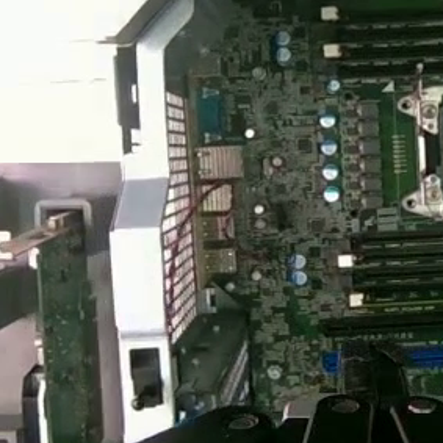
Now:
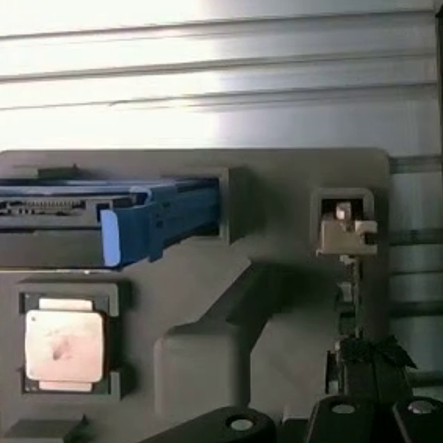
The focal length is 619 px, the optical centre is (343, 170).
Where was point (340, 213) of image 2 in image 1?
[51, 223]
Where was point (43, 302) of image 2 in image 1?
out of view
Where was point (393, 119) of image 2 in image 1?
hidden
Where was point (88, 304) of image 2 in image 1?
out of view
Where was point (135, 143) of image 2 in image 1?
out of view
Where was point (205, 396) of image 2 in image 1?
out of view
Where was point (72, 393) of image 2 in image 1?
out of view
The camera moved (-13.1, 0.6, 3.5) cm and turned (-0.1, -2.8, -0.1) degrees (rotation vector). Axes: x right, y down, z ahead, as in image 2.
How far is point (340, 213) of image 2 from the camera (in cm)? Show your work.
Same point in image 1: (51, 223)
Lens distortion: small
Corrected for the turn = (51, 223) rotated by (0.1, 2.8, 0.1) degrees = (87, 220)
Shift in x = 87 − 340 = -253 px
Pixels from centre = 87 − 343 = -256 px
Depth = (focal length × move right − pixels from centre × move ahead) ÷ shift = (619 × (-13.1) − (-256) × 3.5) ÷ (-253) = (-8108.9 − (-896)) ÷ (-253) = -7212.9 ÷ (-253) = 28.5 cm
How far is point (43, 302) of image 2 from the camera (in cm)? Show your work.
Same point in image 1: out of view, so can't triangulate
Depth by eye ≈ 32.7 cm
